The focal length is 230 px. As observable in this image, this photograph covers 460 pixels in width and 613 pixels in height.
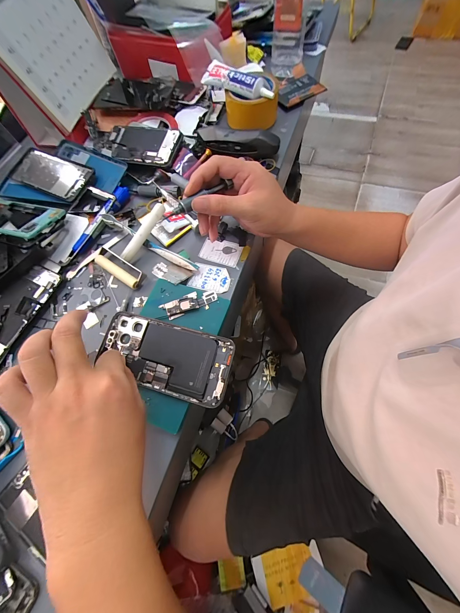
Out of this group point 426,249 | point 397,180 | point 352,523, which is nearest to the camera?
point 426,249

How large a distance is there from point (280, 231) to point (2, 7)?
0.524 m

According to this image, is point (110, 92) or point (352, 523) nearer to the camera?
point (352, 523)

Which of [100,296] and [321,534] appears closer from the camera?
[100,296]

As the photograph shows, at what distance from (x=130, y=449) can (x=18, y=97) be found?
23.50 inches

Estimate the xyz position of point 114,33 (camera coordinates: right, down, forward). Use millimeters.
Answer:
(-230, -545, 468)

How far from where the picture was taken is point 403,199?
47.98 inches

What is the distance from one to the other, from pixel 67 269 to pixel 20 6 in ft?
1.364

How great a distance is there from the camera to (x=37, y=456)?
0.170 m

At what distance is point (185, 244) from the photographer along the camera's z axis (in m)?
0.358

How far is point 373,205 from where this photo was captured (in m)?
1.235

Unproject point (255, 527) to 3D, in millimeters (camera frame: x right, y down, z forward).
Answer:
(42, 366, 389)

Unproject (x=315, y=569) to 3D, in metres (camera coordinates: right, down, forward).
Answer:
(0.240, 0.736, 0.656)

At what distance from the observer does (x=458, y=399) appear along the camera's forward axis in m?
0.173

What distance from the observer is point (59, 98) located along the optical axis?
41.8 centimetres

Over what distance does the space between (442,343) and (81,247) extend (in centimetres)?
45.6

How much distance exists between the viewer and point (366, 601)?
281 millimetres

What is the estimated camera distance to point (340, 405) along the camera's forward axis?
30.3 centimetres

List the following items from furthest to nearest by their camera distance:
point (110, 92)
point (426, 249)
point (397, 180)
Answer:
point (397, 180)
point (110, 92)
point (426, 249)

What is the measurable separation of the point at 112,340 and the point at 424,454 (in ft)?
1.068

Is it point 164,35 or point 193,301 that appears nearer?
point 193,301

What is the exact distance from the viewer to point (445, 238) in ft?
0.768

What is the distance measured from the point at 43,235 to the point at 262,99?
16.28 inches
